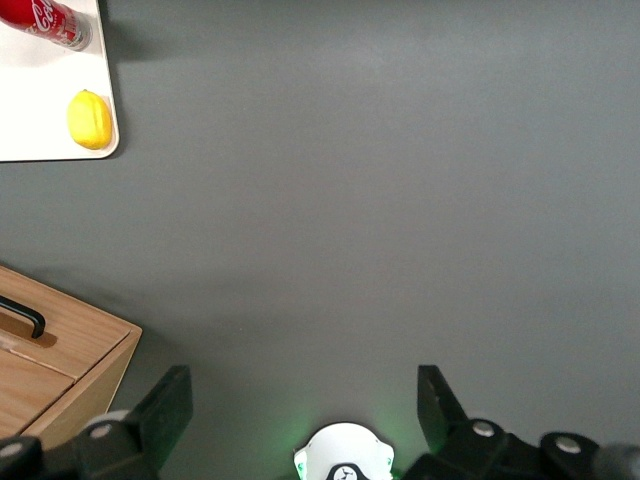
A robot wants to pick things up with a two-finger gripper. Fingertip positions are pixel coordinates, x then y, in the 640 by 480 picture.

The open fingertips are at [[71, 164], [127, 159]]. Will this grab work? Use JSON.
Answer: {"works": false, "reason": "misses"}

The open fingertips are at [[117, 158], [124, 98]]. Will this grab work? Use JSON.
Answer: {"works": false, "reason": "misses"}

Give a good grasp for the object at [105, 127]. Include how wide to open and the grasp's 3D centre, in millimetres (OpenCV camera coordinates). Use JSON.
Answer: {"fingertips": [[65, 124], [124, 122]], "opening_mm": 90, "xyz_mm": [-350, -178, 582]}

